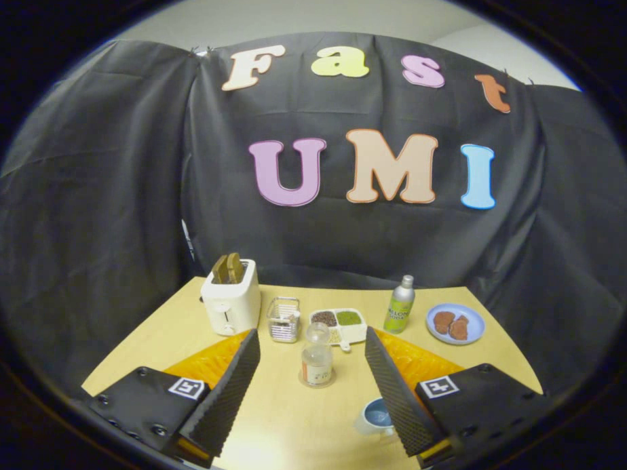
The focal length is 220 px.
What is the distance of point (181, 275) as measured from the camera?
0.82 meters

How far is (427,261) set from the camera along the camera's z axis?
84.1 centimetres

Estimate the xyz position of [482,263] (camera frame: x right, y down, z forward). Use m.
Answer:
(0.783, 0.140, 0.805)

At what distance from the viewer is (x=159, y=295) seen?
698 millimetres

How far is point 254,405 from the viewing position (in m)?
0.30

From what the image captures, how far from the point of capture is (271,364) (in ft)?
1.37

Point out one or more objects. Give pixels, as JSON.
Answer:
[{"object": "clear bottle", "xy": [315, 357]}]

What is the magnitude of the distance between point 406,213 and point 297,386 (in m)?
0.76

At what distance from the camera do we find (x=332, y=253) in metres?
0.88

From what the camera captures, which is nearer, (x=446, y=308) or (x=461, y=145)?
(x=446, y=308)

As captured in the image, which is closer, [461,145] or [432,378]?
[432,378]

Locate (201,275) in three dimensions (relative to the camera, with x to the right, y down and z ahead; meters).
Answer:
(-0.518, 0.209, 0.921)

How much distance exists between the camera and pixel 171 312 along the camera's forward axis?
0.57 meters

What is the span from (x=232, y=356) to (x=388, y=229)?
814 mm

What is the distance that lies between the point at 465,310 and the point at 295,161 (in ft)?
2.80

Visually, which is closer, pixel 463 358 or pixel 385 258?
pixel 463 358

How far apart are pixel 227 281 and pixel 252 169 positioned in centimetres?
52.9

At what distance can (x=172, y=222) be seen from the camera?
772mm
